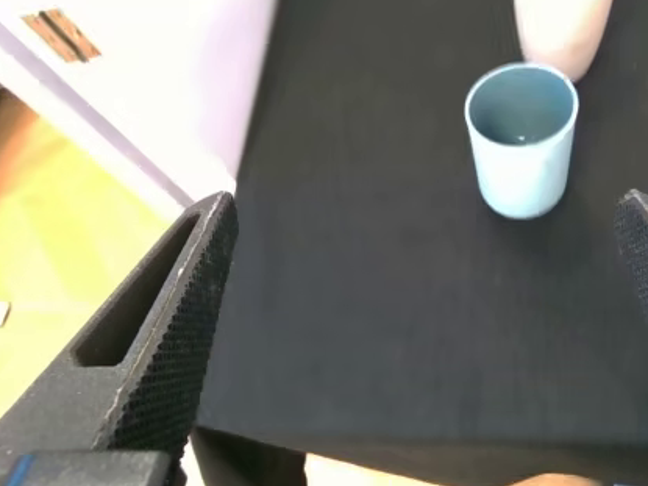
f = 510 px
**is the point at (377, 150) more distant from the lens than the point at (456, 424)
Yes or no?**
yes

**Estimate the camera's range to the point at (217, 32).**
roughly 51.2 cm

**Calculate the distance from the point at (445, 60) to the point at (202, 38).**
roughly 23.6 cm

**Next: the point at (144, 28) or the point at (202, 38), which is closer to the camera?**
the point at (144, 28)

